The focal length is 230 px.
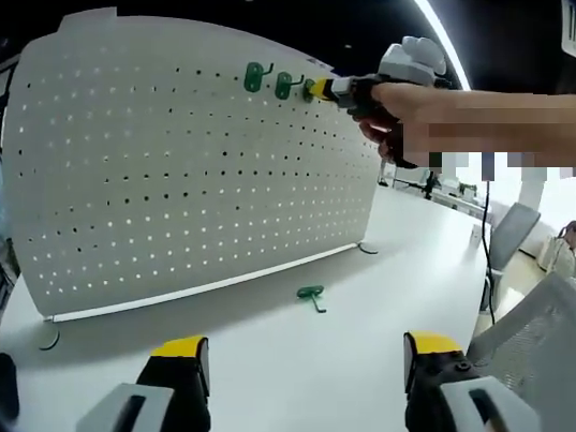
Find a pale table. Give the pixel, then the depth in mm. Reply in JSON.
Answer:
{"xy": [311, 367], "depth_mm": 218}

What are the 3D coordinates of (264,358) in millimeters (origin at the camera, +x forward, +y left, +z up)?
(225, 30, -163)

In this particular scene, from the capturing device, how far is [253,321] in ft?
0.933

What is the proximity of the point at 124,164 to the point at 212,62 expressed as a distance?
160 mm

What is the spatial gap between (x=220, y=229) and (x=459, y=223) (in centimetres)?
133.3

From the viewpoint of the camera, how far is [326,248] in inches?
19.53

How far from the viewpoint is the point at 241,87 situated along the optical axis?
0.861 ft

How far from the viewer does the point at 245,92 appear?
0.269 metres

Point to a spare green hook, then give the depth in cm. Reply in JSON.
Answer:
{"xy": [309, 295], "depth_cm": 34.9}

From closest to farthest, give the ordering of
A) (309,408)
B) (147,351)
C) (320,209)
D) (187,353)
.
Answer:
(187,353) < (309,408) < (147,351) < (320,209)

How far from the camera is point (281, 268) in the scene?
16.64 inches

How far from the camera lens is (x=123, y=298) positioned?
0.793 feet

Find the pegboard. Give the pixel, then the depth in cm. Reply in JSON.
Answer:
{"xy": [188, 168], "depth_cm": 26.0}

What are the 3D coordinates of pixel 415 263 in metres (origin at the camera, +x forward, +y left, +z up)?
(0.509, -0.327, -0.118)

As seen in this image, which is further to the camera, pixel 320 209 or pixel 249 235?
pixel 320 209

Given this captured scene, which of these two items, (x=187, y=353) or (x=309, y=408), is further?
(x=309, y=408)

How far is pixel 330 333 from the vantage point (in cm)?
27.4

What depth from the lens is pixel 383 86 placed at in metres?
0.202

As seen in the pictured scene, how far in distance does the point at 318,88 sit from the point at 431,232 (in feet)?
2.597

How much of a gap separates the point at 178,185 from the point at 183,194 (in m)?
0.015
